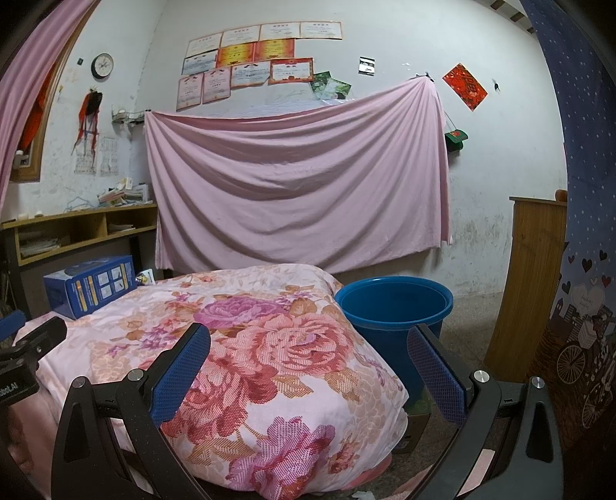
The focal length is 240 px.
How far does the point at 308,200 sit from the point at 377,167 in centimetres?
43.5

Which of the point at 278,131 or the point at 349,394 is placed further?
the point at 278,131

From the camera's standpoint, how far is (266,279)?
1.671 feet

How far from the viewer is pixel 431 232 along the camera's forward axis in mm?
1229

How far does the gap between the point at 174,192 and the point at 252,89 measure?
0.785 m

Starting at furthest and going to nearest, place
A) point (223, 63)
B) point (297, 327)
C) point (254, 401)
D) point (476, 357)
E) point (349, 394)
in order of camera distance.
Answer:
1. point (223, 63)
2. point (476, 357)
3. point (297, 327)
4. point (349, 394)
5. point (254, 401)

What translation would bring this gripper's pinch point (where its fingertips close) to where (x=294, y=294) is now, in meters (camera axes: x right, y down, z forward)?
(-0.020, 0.027, 0.268)

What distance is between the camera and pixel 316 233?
128.4cm

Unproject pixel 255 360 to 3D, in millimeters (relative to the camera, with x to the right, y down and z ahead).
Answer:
(-47, 98, 205)

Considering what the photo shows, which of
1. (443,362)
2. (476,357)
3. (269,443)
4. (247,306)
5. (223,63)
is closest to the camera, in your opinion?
(443,362)

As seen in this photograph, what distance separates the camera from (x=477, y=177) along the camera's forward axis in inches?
48.04

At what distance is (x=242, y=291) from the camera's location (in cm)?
45.5

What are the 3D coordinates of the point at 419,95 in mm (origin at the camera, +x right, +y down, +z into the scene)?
(708, -997, 1092)

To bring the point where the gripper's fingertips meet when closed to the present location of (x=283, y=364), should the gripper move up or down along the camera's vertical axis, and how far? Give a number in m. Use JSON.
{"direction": "down", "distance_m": 0.062}

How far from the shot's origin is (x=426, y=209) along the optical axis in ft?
3.993

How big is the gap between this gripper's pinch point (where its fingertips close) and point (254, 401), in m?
0.087

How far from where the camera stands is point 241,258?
128.6cm

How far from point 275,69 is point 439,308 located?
1.533m

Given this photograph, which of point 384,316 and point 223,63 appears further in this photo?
point 223,63

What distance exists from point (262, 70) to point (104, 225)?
126.7 cm

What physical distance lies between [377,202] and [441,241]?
468 mm

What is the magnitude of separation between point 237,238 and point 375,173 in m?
0.847

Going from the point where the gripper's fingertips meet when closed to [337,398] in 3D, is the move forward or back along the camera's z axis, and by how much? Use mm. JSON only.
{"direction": "forward", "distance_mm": 37}

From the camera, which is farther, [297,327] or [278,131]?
[278,131]

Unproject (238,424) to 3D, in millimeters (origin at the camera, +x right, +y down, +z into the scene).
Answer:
(-48, 121, 134)

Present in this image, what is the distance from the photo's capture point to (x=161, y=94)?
45.42 inches

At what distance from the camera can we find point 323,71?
1.130 m
